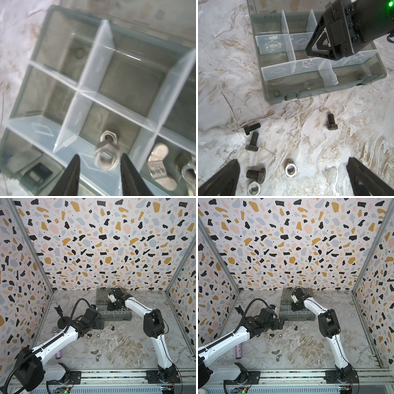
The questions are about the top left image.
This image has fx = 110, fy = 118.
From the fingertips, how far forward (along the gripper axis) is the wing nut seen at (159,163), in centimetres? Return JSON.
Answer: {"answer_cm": 1.5}
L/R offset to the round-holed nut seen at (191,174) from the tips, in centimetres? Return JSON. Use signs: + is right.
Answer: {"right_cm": 9.2}
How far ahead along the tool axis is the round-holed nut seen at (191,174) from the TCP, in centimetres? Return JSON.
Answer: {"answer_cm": 0.5}
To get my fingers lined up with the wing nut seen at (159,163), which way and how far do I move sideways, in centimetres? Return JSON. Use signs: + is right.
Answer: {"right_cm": 6.3}
